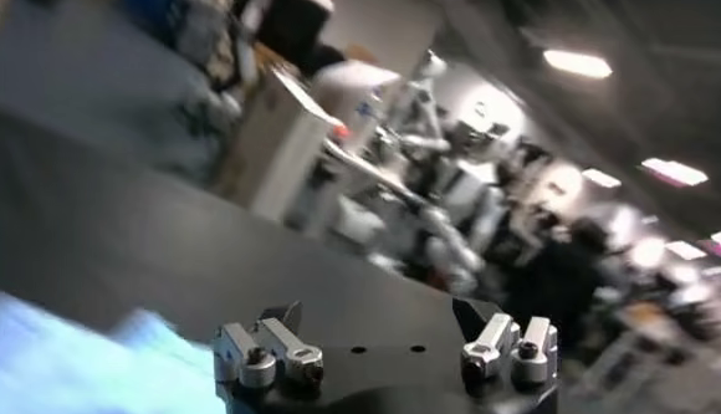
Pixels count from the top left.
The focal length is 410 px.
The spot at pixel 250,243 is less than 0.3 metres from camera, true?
no
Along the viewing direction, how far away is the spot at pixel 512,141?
2.07 metres
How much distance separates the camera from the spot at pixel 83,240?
0.35 metres
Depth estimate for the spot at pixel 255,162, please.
1.47 metres
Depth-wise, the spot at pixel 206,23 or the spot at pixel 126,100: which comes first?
the spot at pixel 126,100
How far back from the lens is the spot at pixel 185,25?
5.54 metres
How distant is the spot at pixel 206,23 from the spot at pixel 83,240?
5.94 metres
